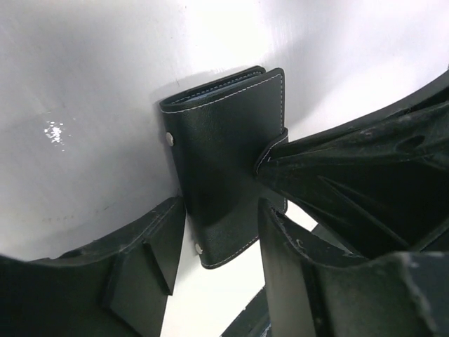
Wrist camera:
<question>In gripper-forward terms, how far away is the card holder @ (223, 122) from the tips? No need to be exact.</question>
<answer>23 millimeters</answer>
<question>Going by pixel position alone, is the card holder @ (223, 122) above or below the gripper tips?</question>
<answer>Above</answer>
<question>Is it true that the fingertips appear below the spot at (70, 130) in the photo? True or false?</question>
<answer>True</answer>
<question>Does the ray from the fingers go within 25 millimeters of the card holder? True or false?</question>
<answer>False</answer>
